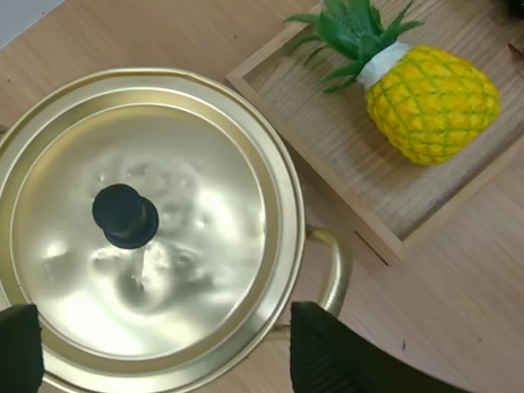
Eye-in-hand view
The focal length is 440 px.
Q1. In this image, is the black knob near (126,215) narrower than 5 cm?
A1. yes

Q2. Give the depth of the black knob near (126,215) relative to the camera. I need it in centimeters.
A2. 19.5

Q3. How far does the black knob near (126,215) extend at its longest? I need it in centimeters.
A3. 3.4

